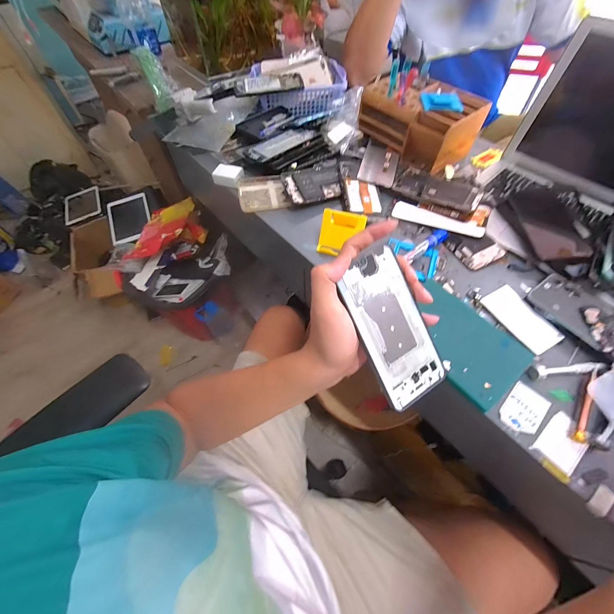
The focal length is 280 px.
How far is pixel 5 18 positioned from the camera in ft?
4.263

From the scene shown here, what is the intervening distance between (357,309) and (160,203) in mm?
1302

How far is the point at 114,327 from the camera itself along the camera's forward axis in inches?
47.02

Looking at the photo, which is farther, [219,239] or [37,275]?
[37,275]

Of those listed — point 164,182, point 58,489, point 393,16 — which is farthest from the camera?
point 164,182

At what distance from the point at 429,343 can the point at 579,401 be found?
0.218 m

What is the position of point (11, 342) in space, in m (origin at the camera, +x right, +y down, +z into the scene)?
(-1.237, 0.149, 1.158)

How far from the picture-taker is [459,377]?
13.54 inches

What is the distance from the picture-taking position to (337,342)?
257 mm

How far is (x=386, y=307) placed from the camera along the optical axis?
0.283 m

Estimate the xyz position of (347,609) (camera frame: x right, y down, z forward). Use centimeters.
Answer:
(5.9, 43.6, 39.9)

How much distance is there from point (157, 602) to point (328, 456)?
2.801ft

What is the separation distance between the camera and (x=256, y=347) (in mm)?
648

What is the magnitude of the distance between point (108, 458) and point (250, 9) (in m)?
1.089

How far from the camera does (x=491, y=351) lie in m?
0.355

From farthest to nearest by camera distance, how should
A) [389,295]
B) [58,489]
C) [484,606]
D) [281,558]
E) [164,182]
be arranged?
[164,182] → [484,606] → [281,558] → [389,295] → [58,489]

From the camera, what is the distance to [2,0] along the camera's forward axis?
1.320 metres

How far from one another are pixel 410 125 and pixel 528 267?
338 millimetres

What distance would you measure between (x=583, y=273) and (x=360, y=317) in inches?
14.96

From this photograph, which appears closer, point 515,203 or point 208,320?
point 515,203

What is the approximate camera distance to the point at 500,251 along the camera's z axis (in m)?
0.452

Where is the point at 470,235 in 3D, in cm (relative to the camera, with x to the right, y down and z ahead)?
(27.8, -12.1, 46.9)

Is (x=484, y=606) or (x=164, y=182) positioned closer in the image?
(x=484, y=606)
